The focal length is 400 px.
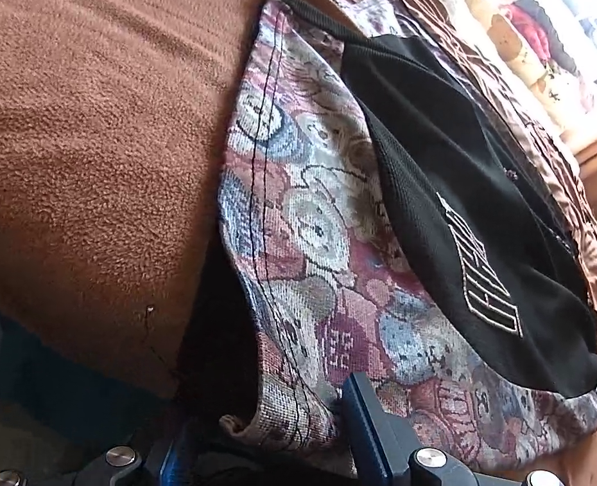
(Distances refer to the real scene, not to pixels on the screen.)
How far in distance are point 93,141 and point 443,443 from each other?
15.8 centimetres

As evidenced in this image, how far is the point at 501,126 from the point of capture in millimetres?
543

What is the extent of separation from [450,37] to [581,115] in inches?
51.78

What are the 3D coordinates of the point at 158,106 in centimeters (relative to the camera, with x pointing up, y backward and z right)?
(5.0, -12.9, -4.9)

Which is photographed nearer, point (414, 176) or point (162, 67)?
point (162, 67)

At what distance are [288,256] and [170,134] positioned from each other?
0.058 metres

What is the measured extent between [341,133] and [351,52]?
0.109 meters

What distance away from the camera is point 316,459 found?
94 millimetres

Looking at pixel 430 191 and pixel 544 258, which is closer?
pixel 430 191

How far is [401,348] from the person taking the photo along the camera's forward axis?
140 millimetres

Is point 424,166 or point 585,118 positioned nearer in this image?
point 424,166

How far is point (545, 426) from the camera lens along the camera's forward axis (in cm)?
19.6

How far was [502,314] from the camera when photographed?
8.18 inches

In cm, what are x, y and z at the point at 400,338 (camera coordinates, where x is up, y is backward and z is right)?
(-3.6, -14.4, 4.0)

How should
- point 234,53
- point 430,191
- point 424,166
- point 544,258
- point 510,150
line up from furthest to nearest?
point 510,150, point 544,258, point 424,166, point 430,191, point 234,53

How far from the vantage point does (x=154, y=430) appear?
80 mm

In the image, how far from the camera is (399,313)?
150mm

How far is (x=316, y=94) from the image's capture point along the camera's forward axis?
8.08 inches

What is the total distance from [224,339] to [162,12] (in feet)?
0.547

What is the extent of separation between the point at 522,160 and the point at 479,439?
0.527 meters

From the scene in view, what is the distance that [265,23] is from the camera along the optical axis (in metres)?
0.221

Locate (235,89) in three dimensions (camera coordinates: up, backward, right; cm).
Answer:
(6.9, -16.4, -2.7)

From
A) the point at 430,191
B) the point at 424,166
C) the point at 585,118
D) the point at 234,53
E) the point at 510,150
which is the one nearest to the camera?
the point at 234,53
